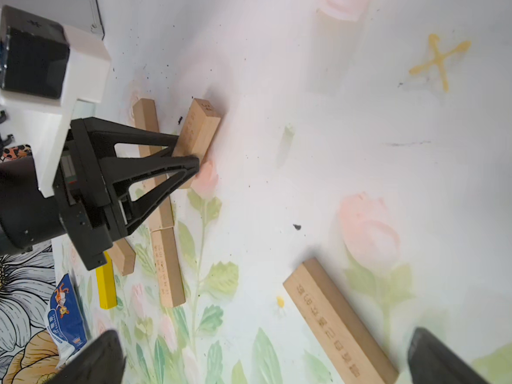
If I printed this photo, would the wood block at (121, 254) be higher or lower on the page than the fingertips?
Higher

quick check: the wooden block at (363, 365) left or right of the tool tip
right

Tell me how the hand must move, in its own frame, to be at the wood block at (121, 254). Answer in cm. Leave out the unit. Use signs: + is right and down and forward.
-18.8, 17.2, 23.4

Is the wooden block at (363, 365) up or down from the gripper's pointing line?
down

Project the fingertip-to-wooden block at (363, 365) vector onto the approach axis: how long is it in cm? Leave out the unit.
3.8

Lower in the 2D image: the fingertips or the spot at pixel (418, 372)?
The spot at pixel (418, 372)

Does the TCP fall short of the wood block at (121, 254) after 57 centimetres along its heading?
No

